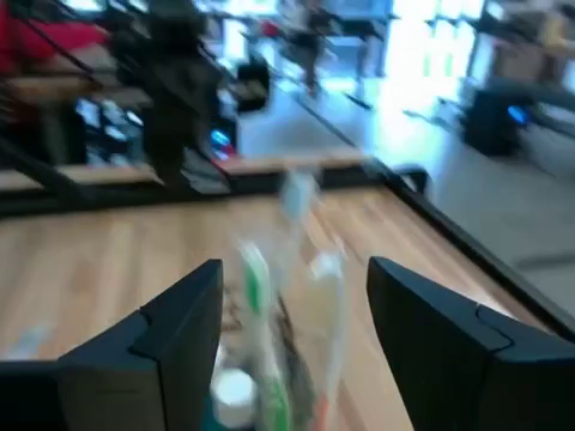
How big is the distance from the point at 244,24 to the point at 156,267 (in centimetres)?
370.4

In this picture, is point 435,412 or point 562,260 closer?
point 435,412

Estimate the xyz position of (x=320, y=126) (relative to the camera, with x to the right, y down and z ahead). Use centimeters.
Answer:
(27.9, -77.4, 340.9)

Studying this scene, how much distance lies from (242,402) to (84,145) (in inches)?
64.63

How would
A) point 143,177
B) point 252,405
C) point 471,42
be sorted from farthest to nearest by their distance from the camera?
1. point 471,42
2. point 143,177
3. point 252,405

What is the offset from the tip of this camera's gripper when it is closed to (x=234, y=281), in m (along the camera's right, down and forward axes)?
(-0.066, 0.059, 0.339)

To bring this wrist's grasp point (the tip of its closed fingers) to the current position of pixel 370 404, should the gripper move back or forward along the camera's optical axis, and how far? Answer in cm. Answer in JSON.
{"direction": "forward", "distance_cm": 21.6}

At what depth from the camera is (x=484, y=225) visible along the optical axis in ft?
7.069

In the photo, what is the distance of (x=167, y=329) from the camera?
65 mm

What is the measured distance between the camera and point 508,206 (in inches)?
93.07

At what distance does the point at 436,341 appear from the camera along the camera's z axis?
76mm

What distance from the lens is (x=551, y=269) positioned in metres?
1.858

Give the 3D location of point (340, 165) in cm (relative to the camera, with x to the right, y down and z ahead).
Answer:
(9.4, -9.0, 71.1)

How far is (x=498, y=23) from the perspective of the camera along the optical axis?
3.384 m

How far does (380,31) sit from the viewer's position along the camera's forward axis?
13.900ft

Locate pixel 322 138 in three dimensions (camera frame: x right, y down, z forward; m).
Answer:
(0.276, -0.618, 3.146)

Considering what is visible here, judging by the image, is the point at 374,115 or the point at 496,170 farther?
the point at 374,115

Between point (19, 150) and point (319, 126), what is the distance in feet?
9.997

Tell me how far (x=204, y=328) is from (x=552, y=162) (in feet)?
11.427

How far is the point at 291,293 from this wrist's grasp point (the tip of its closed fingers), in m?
0.335

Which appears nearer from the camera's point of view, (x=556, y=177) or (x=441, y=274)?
(x=441, y=274)

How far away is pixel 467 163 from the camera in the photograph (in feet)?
9.493

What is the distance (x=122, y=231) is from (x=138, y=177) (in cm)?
13.8

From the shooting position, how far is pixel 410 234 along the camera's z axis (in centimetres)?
55.5

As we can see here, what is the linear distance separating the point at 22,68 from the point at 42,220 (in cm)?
127.1

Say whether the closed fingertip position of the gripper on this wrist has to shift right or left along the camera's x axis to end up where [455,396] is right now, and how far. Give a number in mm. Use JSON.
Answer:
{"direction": "right", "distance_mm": 25}

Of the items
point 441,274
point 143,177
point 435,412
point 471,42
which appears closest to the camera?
point 435,412
